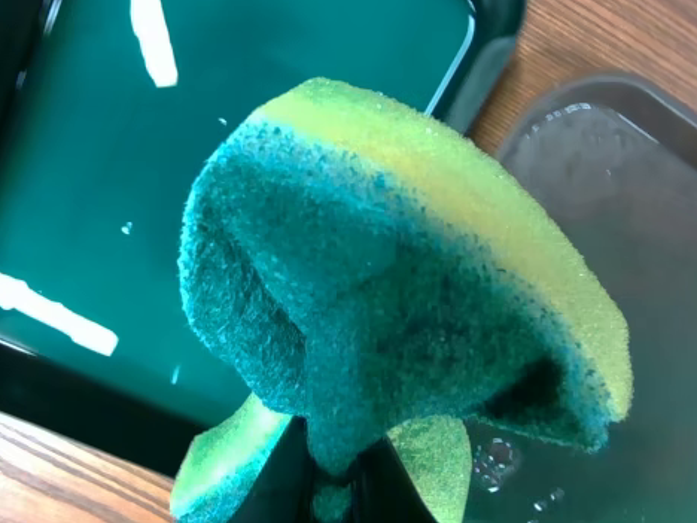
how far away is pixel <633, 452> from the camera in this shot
29.4 cm
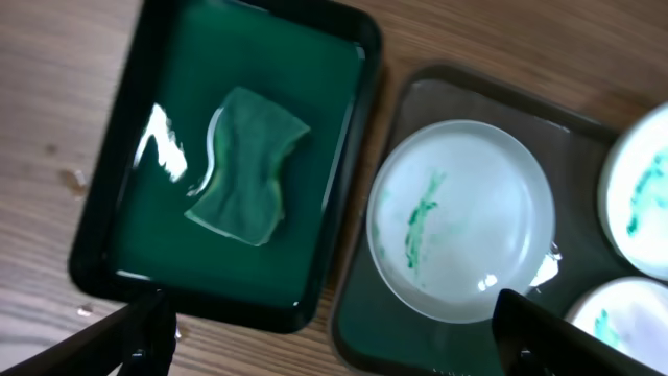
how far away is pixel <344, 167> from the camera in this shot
29.6 cm
